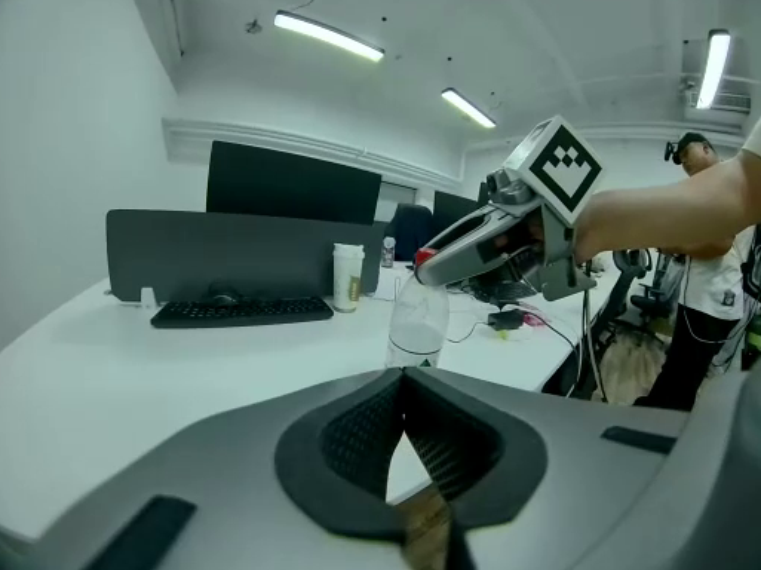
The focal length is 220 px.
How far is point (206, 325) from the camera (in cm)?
40.4
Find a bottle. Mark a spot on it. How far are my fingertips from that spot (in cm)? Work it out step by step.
Where the fingertips would meet: at (411, 363), depth ~ 11.0 cm
Bottle: at (417, 325), depth ~ 24.2 cm
Ahead = object depth - fingertip depth = 24.2 - 11.0 = 13.2 cm
Right of the fingertips ~ 1.6 cm
Down from the fingertips ~ 1.9 cm
Total distance = sqrt(ahead**2 + right**2 + down**2) = sqrt(13.2**2 + 1.6**2 + 1.9**2) = 13.4 cm
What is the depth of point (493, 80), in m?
2.711
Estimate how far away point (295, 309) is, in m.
0.551
